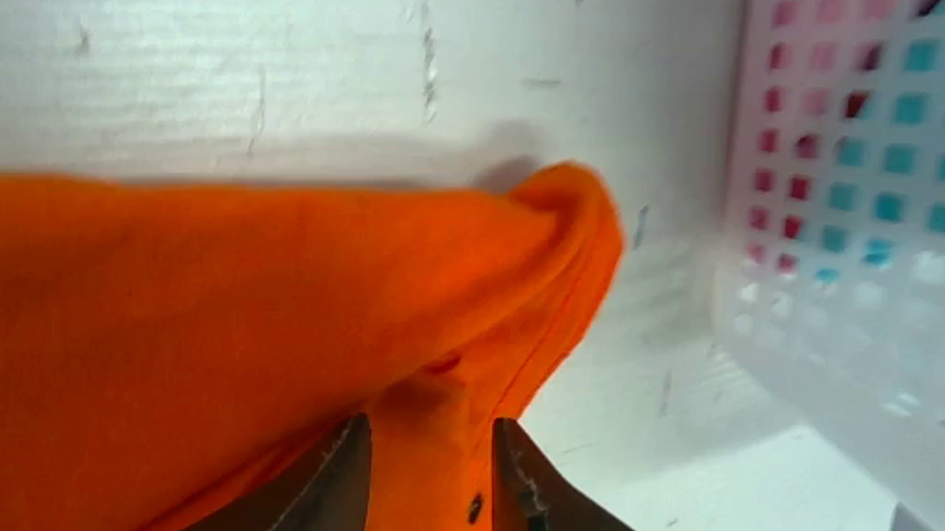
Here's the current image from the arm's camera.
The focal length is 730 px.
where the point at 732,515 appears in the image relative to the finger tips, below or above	below
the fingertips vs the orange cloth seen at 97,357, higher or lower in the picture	lower
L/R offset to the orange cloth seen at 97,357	left: 0.056 m
